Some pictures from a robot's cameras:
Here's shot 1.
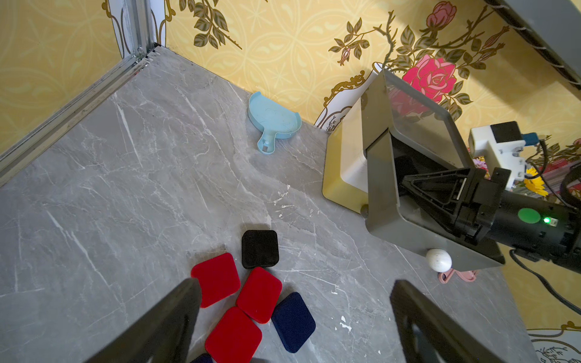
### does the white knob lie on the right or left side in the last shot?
Right.

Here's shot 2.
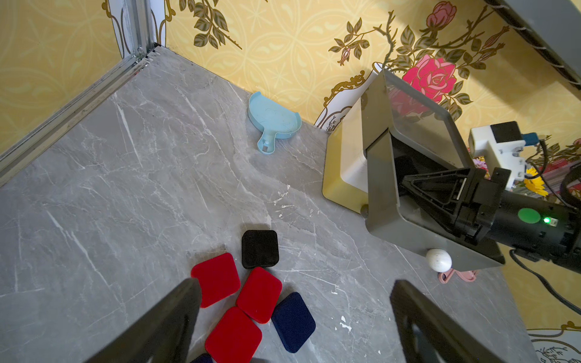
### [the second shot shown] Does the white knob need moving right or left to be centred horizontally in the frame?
Left.

